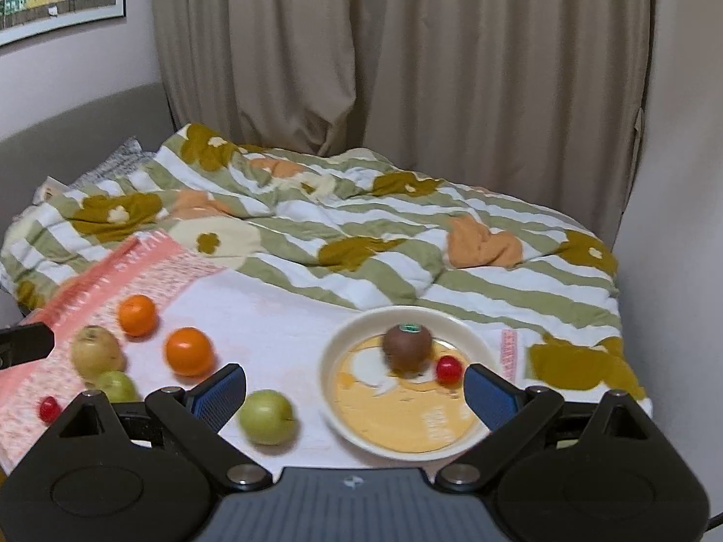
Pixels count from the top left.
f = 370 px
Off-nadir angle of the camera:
55°
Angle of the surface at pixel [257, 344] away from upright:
90°
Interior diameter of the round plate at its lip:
190 mm
